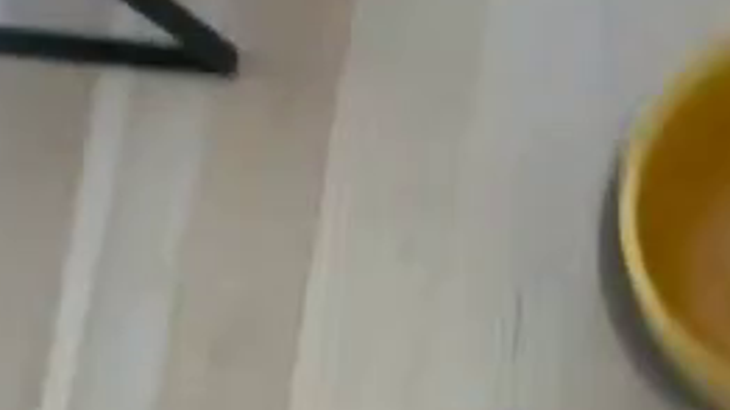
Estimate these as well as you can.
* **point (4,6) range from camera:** 377 millimeters.
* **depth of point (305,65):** 329 millimeters.
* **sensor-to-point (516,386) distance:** 281 millimeters.
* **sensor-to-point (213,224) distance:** 328 millimeters.
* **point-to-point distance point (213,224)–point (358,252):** 54 millimeters.
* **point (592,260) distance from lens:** 280 millimeters.
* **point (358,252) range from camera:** 308 millimeters.
